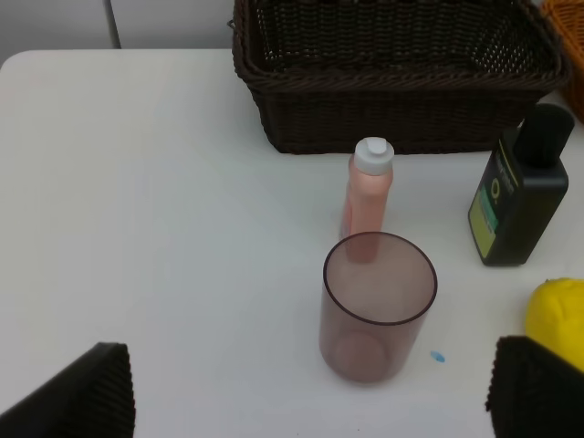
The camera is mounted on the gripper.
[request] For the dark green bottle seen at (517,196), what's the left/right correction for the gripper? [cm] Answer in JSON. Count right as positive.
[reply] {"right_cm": 15.7}
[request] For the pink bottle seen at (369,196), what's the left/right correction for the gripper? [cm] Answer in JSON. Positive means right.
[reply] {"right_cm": 5.1}
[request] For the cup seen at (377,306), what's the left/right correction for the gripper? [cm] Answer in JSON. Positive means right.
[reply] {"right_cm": 5.2}
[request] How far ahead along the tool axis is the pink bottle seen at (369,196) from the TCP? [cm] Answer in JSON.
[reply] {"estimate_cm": 27.8}
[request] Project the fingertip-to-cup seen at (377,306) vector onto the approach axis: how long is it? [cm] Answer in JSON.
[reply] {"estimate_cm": 22.0}
